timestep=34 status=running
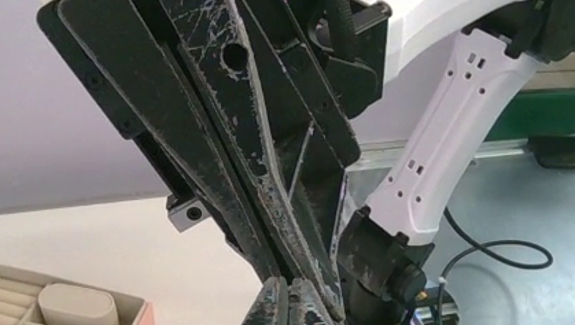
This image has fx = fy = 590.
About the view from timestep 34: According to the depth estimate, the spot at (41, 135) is 766 mm from the camera.
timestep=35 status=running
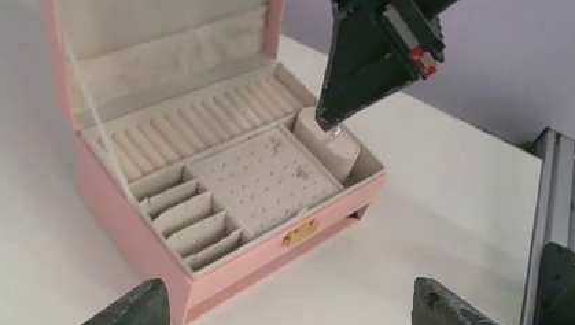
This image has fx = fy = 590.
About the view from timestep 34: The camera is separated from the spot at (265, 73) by 202 mm.
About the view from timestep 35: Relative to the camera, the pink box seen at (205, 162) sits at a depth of 519 mm.
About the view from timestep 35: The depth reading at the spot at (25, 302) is 470 mm.
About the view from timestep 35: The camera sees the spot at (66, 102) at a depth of 482 mm.
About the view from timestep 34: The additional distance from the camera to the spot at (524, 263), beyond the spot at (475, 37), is 262 mm.
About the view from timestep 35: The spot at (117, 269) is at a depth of 511 mm.
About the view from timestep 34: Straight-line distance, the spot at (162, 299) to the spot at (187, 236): 103 mm.
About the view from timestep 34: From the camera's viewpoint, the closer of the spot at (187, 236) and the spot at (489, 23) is the spot at (489, 23).
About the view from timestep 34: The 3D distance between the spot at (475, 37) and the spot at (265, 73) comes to 332 mm.
